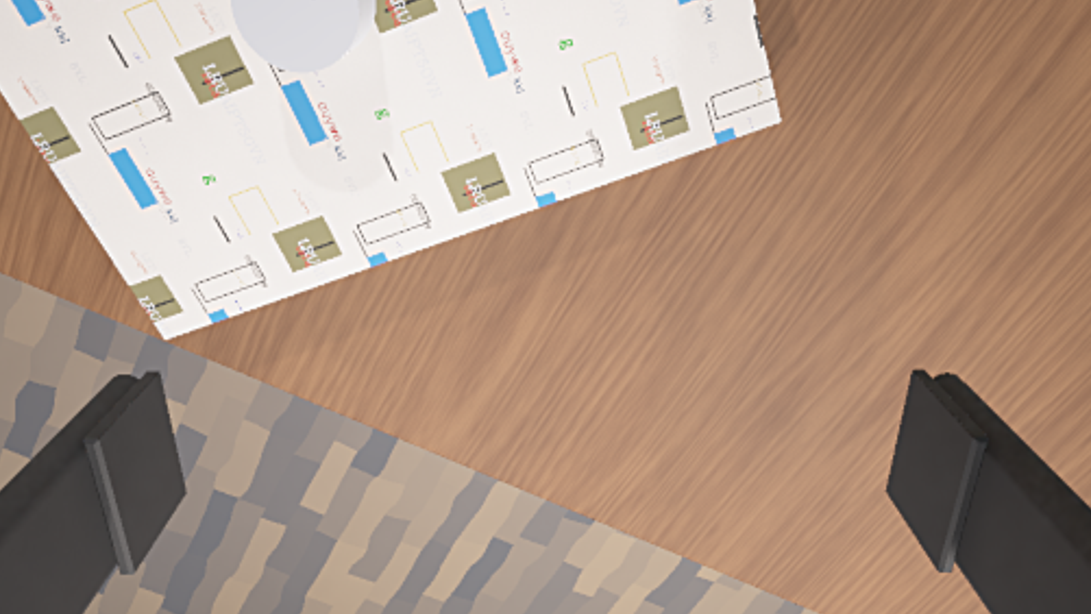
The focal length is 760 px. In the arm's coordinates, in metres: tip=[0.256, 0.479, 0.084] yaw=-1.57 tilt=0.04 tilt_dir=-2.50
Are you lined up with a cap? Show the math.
Cap: at (303, 3)
Spot straight below the gripper: (523, 146)
Gap right in the picture: about -0.060 m
Gap up in the picture: about 0.048 m
Picture right, in the arm's axes = (cos(yaw), sin(yaw)) = (cos(-1.57), sin(-1.57)) = (0.001, -1.000)
Picture up, in the arm's axes = (-sin(yaw), cos(yaw)) = (1.000, 0.001)
Move = gap right * picture right + gap up * picture up = -0.060 * (0.001, -1.000) + 0.048 * (1.000, 0.001) = (0.048, 0.060) m
Goal = tip + move = (0.256, 0.479) + (0.048, 0.060) = (0.304, 0.539) m
Length of the move = sqrt(0.048^2 + 0.060^2) = 0.077 m
Lined up (within 0.02 m)? 0.077 >= 0.02, so no
